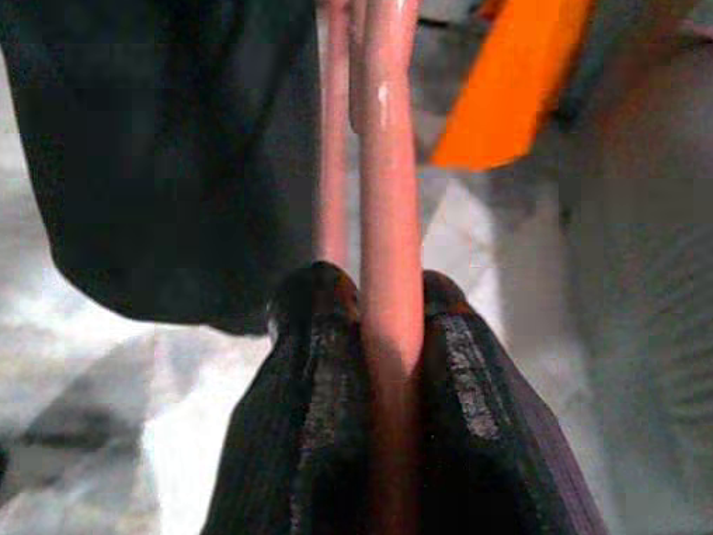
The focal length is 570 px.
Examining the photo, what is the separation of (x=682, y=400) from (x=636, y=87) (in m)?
0.44

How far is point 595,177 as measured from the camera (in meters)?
0.88

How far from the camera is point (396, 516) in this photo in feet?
0.21

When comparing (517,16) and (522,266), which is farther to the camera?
(522,266)

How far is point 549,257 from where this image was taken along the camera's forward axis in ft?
3.12

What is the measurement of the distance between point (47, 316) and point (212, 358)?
22.6 cm

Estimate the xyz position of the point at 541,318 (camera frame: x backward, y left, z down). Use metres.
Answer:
(-0.898, -0.286, 0.079)

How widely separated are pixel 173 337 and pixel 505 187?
0.61 metres

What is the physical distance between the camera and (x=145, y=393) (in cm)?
71.6

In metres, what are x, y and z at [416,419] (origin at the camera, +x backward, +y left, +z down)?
(-0.069, -0.007, 0.018)

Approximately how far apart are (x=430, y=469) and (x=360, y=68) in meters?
0.06

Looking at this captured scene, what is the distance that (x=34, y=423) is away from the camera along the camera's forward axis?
26.54 inches

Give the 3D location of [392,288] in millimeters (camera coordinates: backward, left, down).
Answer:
(-74, -5, 3)

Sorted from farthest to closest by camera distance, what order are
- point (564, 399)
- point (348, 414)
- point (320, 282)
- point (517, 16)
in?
point (564, 399) > point (517, 16) > point (320, 282) > point (348, 414)

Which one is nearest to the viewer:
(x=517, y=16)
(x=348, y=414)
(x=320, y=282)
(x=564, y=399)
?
(x=348, y=414)

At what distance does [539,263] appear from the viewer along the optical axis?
94.2 centimetres

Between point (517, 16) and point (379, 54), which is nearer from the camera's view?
point (379, 54)

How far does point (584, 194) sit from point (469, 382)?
3.042 feet

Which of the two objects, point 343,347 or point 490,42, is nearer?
point 343,347

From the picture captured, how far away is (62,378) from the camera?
27.71 inches

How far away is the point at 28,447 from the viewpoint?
66.5 centimetres

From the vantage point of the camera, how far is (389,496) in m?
0.07

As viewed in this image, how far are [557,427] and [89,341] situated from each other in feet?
2.53
